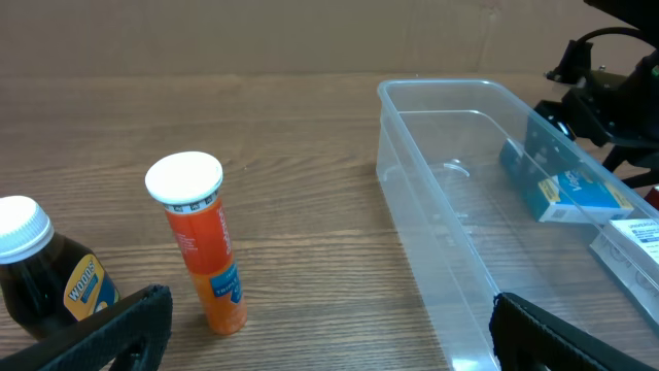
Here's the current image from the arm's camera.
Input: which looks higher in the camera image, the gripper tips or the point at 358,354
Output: the gripper tips
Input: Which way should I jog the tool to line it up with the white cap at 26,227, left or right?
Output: left
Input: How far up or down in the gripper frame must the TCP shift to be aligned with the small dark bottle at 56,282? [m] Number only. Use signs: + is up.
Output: -0.052
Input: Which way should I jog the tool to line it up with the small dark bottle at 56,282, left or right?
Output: left
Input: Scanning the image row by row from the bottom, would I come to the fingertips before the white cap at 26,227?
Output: yes
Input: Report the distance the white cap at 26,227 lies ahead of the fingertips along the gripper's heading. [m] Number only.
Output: 0.064
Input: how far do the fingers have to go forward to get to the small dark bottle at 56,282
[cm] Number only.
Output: 6.6
